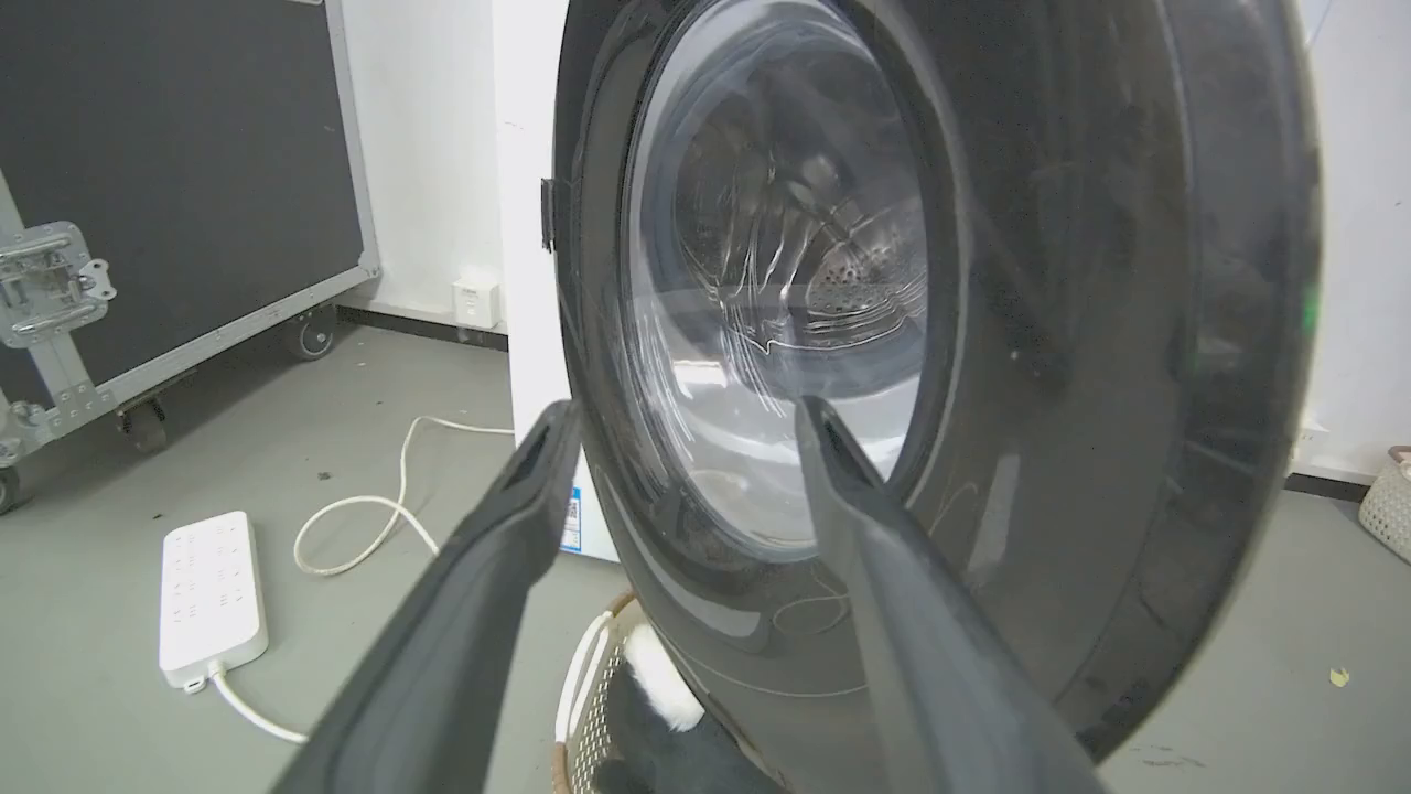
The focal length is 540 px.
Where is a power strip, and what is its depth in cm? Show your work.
Location: (213, 637)
Opposite edges: (159, 610), (260, 595)
Apparent span = √((260 - 159)² + (610 - 595)²) = 102 px
True span ≈ 10.5 cm
Depth = focal length × true span / apparent span = 540 × 10.5 / 102 = 55.6 cm
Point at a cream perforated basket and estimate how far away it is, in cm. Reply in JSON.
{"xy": [580, 726], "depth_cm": 43.1}
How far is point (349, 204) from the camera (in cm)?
108.1
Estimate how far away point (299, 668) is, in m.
0.563
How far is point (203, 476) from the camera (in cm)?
78.8
